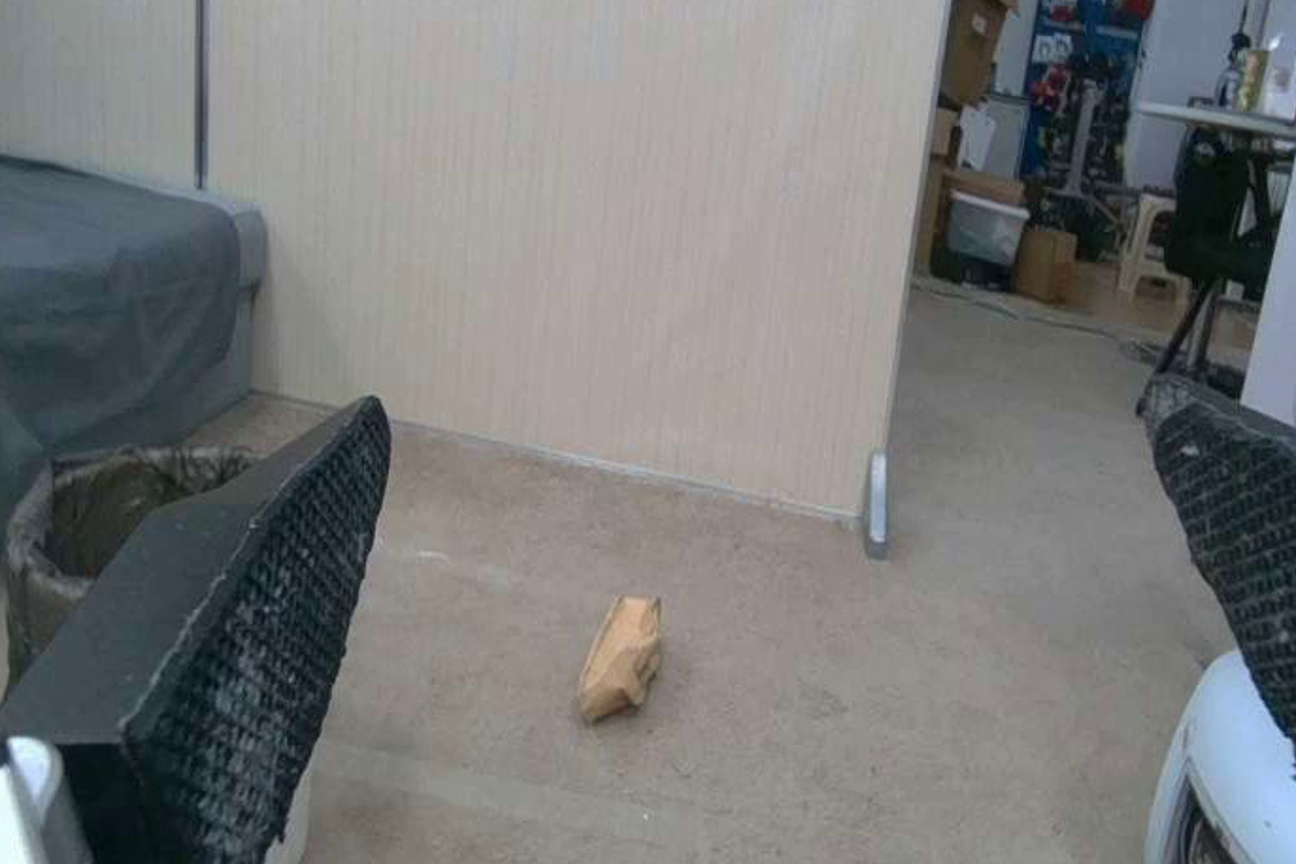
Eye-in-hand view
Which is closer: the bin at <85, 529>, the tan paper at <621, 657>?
The bin is in front.

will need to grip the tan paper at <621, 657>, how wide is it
roughly 3.6 inches

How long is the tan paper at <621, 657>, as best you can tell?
I'd say 6.5 inches.

